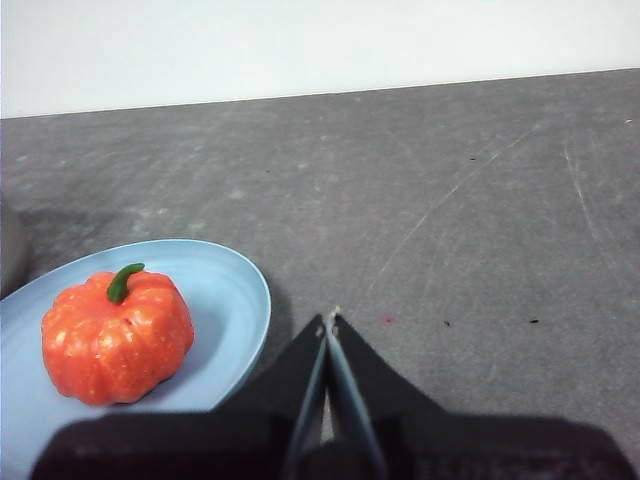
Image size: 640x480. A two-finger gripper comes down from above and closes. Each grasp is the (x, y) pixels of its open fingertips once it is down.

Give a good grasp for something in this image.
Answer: [[34, 375], [192, 297]]

